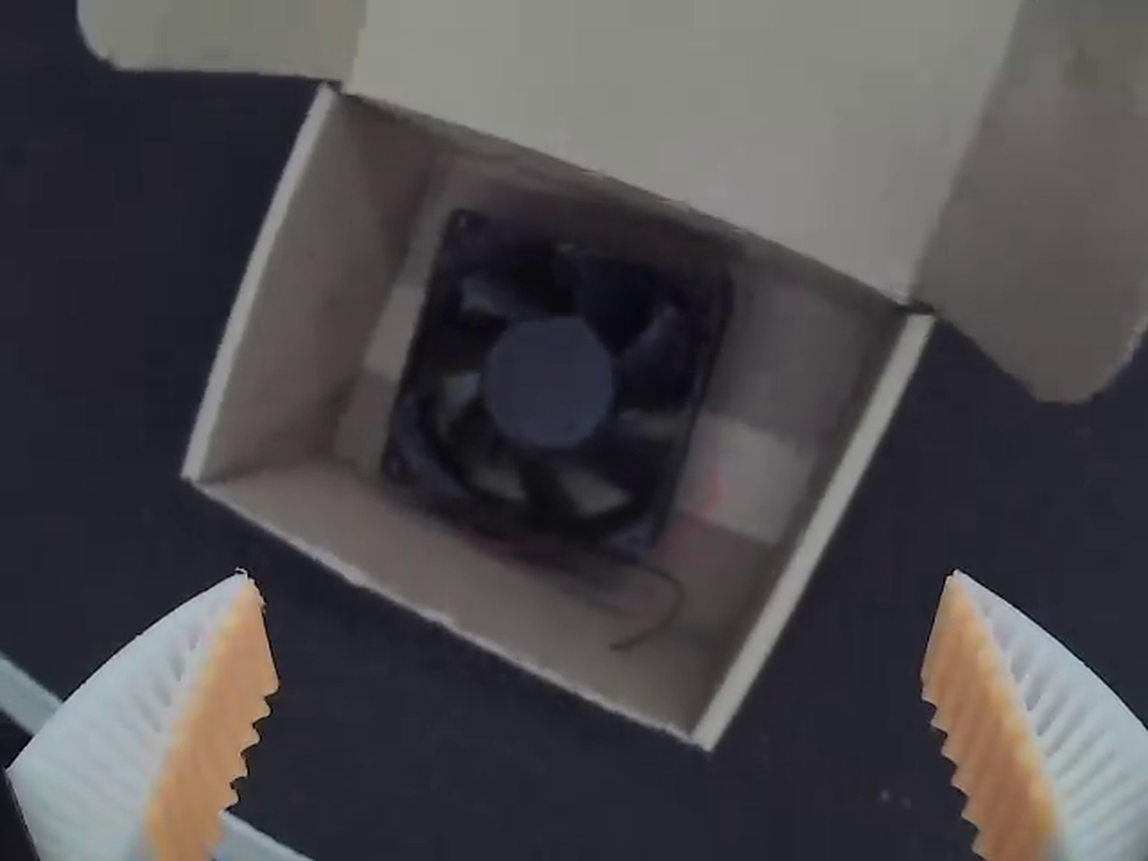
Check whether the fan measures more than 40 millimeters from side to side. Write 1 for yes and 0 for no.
1
